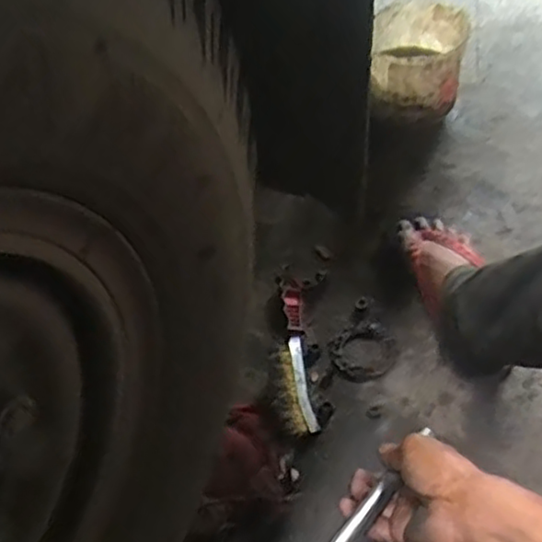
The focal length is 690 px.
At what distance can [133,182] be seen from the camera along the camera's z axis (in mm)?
407

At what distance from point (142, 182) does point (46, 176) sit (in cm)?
7.0

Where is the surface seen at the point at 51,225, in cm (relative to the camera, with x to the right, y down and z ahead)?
(-12.4, -2.5, 38.9)

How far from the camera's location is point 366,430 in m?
0.84

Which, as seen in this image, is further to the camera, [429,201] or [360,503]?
[429,201]

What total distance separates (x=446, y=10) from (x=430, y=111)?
0.495ft

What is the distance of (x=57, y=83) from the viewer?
1.007ft

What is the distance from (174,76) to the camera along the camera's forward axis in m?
0.39

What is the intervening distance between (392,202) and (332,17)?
540 millimetres

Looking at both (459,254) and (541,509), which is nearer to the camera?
(541,509)

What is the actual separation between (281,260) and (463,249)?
0.25 meters

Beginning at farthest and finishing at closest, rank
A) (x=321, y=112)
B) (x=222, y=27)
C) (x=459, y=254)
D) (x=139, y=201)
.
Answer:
1. (x=459, y=254)
2. (x=321, y=112)
3. (x=222, y=27)
4. (x=139, y=201)

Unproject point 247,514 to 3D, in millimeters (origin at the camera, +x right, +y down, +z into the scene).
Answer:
(-25, 268, 759)

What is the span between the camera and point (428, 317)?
88.8cm

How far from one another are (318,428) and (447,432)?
0.15 m

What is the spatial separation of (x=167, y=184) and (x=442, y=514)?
0.29m

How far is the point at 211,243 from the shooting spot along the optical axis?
509mm

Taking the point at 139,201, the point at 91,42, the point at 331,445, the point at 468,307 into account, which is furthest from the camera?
the point at 331,445

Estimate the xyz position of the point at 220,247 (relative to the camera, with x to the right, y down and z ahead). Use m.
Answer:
(-0.038, -0.018, 0.525)

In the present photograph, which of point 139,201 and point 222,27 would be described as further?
point 222,27

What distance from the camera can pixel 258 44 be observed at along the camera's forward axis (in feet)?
1.95

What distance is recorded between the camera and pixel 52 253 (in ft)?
1.34

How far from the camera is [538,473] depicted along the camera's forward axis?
79.5 centimetres
